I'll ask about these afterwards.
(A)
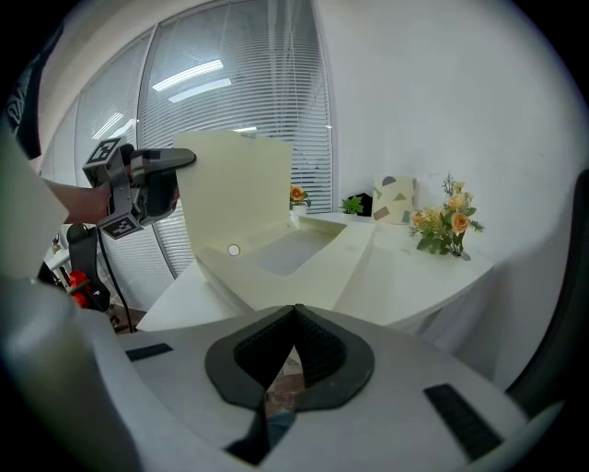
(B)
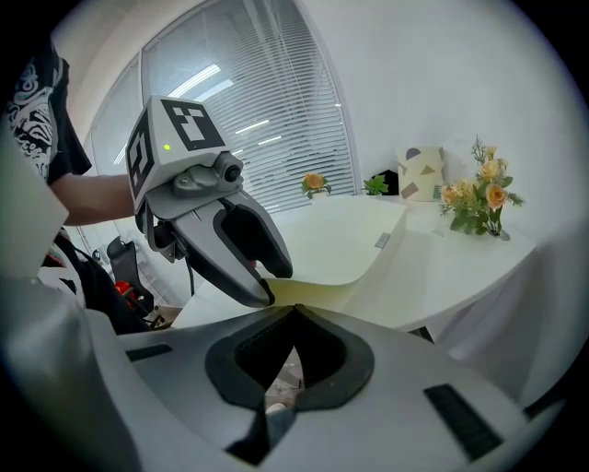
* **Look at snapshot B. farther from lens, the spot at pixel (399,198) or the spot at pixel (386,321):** the spot at pixel (399,198)
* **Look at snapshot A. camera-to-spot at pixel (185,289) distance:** 0.211 m
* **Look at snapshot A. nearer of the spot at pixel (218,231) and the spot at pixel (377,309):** the spot at pixel (377,309)
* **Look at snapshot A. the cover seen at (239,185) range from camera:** 0.265 m
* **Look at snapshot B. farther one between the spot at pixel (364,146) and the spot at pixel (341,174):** the spot at pixel (341,174)
